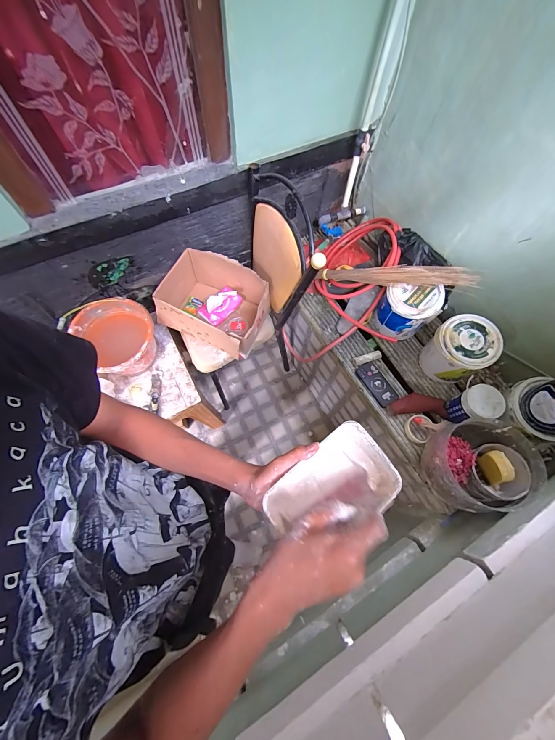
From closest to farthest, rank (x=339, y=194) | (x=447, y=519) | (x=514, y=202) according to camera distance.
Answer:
(x=514, y=202) → (x=447, y=519) → (x=339, y=194)

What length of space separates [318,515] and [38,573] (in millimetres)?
241

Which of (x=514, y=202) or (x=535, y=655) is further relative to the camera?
(x=514, y=202)

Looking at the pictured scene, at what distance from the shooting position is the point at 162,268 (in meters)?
1.14

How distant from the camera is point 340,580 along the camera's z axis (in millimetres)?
283

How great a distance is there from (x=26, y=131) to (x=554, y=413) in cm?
142.7

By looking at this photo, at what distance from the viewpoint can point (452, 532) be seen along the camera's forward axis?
91.0 centimetres

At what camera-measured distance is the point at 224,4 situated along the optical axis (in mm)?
571

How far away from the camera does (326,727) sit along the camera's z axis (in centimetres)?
53.0

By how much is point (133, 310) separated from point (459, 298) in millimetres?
1194

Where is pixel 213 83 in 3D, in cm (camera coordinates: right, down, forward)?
(-17.3, -77.9, 80.4)

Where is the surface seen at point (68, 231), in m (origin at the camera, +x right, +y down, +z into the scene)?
(-0.566, -0.374, 0.800)

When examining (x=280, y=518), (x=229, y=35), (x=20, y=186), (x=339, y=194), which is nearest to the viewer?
(x=280, y=518)

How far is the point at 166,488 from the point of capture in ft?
1.47

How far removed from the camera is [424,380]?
111.2cm

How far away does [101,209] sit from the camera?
0.82 m

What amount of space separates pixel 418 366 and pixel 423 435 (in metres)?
0.27

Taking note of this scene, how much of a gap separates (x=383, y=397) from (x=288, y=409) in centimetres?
65.9

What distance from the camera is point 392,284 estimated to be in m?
1.01

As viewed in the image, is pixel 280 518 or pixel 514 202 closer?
pixel 280 518

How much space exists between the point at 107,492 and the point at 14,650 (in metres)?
0.14

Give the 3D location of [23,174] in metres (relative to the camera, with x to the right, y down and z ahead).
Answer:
(-0.616, -0.473, 0.716)

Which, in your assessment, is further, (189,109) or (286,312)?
(286,312)
